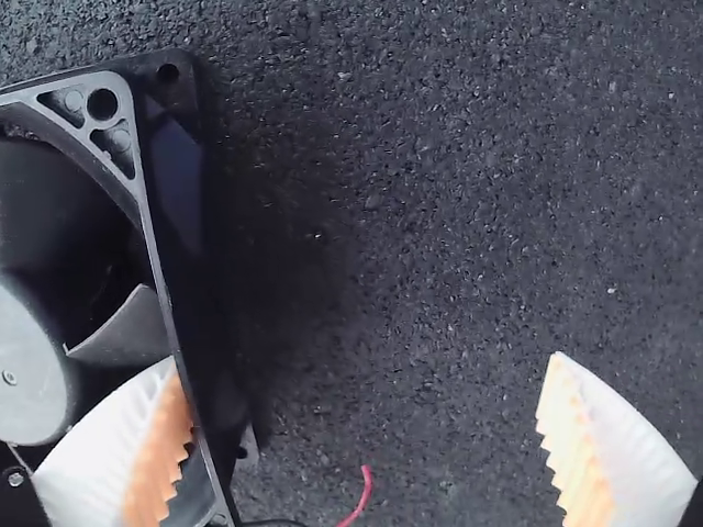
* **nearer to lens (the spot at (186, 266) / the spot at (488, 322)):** The spot at (186, 266)
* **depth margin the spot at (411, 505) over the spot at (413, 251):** 2.8 cm
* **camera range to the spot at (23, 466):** 9.8 cm
